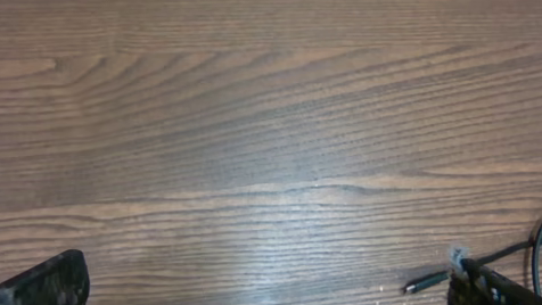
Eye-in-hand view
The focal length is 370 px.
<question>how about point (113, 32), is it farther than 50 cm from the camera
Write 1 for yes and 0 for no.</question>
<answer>0</answer>
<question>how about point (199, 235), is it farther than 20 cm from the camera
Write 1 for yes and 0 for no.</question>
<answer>1</answer>
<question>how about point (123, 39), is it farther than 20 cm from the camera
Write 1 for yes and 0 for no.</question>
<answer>1</answer>
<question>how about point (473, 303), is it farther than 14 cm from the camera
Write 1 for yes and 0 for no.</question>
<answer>0</answer>
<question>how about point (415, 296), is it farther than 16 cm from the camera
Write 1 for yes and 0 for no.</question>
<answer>1</answer>
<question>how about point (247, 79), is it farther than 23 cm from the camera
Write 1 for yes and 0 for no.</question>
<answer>1</answer>
